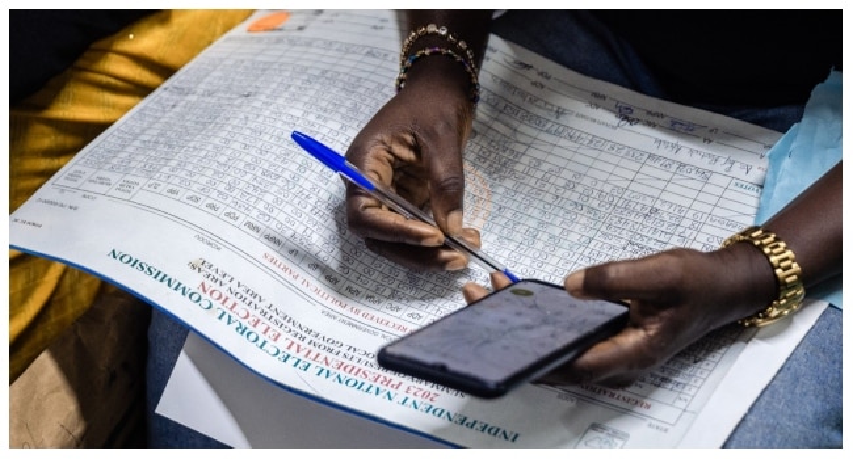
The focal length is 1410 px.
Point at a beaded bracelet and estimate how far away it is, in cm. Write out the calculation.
Location: (442, 53)
Endpoints: (402, 62), (477, 76)
Apparent span = sqrt((477 - 402)^2 + (76 - 62)^2) = 76 px
True span ≈ 5.1 cm
Distance = focal length * true span / apparent span = 1410 * 5.1 / 76 = 94.6 cm
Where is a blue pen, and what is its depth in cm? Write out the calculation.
Location: (393, 199)
Endpoints: (293, 134), (516, 281)
Apparent span = sqrt((516 - 293)^2 + (281 - 134)^2) = 267 px
True span ≈ 16.3 cm
Distance = focal length * true span / apparent span = 1410 * 16.3 / 267 = 86.1 cm
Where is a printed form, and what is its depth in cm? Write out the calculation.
Location: (339, 299)
Endpoints: (50, 181), (824, 306)
Apparent span = sqrt((824 - 50)^2 + (306 - 181)^2) = 784 px
True span ≈ 50.1 cm
Distance = focal length * true span / apparent span = 1410 * 50.1 / 784 = 90.1 cm
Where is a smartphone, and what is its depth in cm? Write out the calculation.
Location: (505, 337)
Endpoints: (382, 366), (626, 308)
Apparent span = sqrt((626 - 382)^2 + (366 - 308)^2) = 251 px
True span ≈ 13.1 cm
Distance = focal length * true span / apparent span = 1410 * 13.1 / 251 = 73.6 cm
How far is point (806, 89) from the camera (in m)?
0.923
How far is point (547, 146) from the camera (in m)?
0.943
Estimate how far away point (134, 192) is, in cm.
93.1
